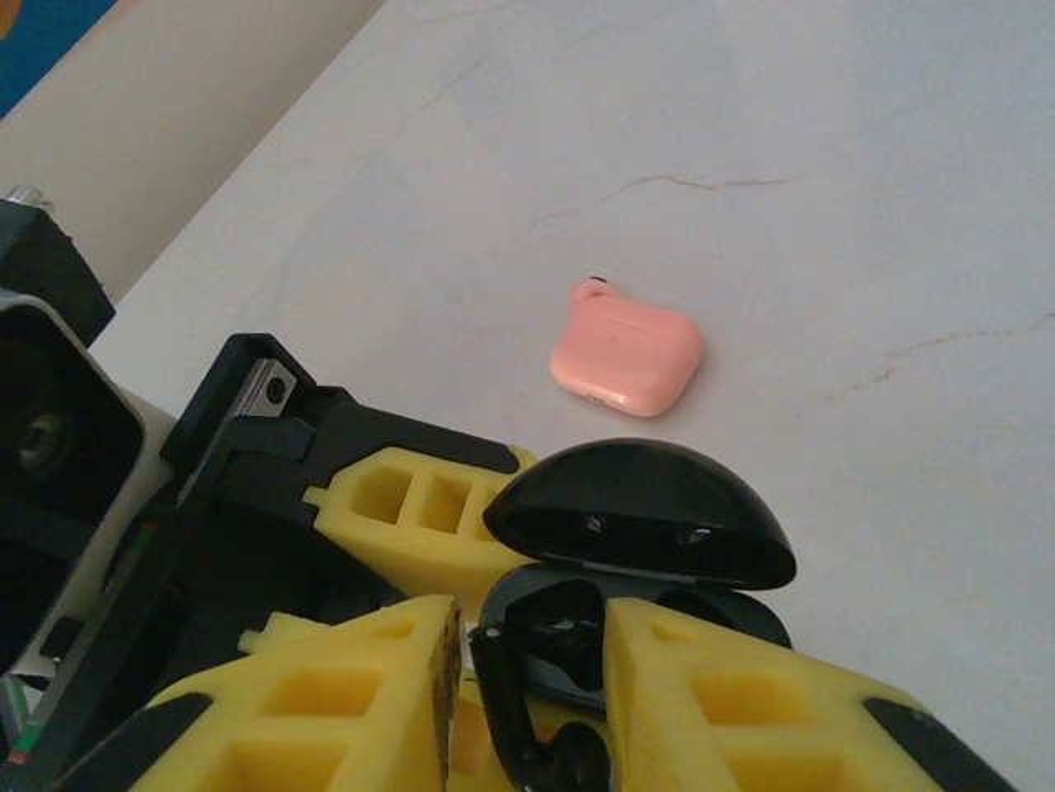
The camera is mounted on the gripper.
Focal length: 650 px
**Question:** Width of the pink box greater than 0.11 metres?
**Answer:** nope

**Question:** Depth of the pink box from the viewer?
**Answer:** around 0.252 metres

